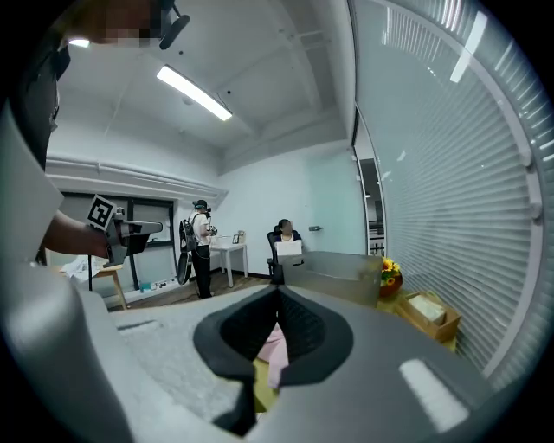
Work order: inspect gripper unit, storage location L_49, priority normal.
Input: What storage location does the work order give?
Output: L_49
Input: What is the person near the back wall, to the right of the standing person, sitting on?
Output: A black office chair
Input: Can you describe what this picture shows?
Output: A fisheye view from a gripper shows a white office-like room with one person standing in a backpack and headgear, another person seated, and flowers beside a box near a wall with blinds.
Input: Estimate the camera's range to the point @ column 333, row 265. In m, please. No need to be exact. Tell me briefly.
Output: That's 0.6 metres.
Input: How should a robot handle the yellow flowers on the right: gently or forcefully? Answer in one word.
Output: Gently
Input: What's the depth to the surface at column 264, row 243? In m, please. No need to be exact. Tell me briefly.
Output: The surface at column 264, row 243 sits about 2.7 metres away.
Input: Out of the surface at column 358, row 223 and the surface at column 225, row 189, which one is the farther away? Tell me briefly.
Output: The surface at column 225, row 189, by depth.
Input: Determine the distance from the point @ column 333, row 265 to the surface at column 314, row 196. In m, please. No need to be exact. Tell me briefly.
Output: Just about 1.8 metres.
